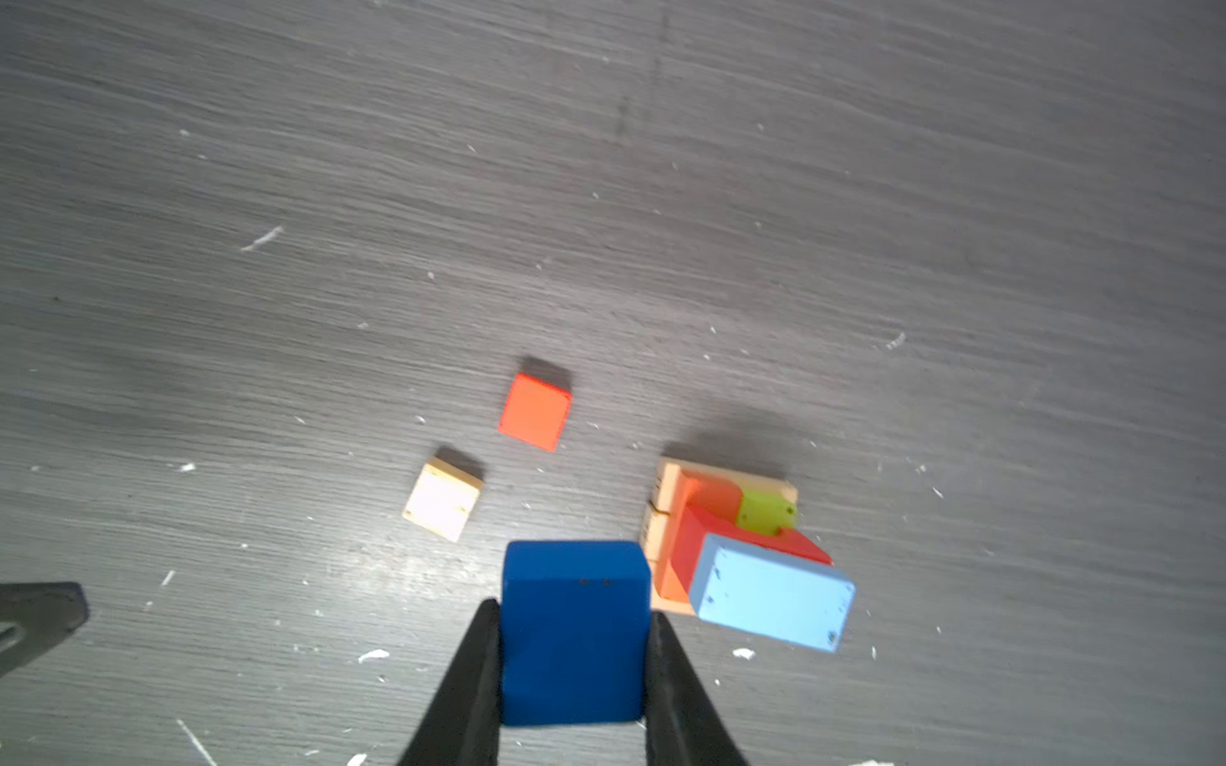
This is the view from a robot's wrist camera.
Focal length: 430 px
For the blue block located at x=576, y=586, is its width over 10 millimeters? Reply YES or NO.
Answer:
YES.
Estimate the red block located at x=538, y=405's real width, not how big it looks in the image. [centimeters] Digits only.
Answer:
3.0
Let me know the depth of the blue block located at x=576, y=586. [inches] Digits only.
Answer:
3.1
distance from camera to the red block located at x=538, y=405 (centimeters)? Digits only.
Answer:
21.5
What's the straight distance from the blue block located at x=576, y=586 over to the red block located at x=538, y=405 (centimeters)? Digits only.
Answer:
14.1
